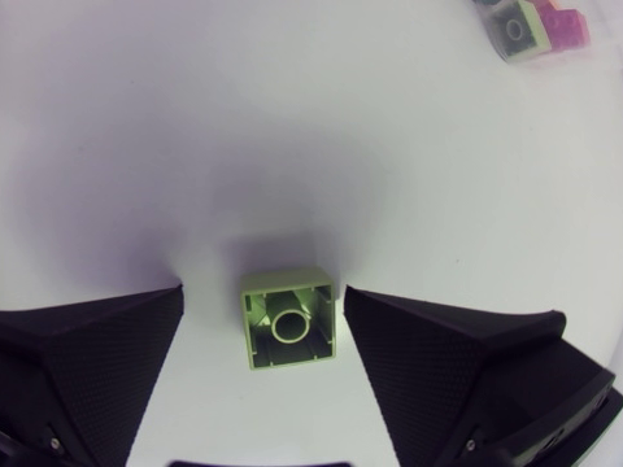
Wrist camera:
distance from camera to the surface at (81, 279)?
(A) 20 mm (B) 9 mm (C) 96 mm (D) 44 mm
C
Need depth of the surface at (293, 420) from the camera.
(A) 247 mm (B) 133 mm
B
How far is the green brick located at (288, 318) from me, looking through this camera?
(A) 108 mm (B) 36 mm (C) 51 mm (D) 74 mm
A
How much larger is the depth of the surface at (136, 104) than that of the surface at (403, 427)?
23 mm
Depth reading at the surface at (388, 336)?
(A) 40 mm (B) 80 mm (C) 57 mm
B
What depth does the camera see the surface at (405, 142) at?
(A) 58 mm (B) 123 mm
B
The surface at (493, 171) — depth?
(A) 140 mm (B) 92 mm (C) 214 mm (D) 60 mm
A
